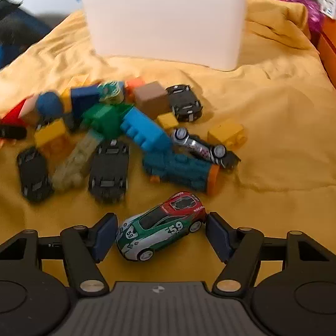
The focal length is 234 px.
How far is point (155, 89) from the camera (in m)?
0.244
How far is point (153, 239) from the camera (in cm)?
13.1
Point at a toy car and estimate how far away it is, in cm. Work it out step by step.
Position in the image: (161, 230)
Edges: (119, 250), (200, 201)
Apparent size = sqrt((200 - 119)^2 + (250 - 201)^2) = 95 px
Physical size ≈ 5.9 cm
Depth = focal length * physical size / apparent size = 234 * 5.9 / 95 = 14.5 cm
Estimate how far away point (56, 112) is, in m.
0.261
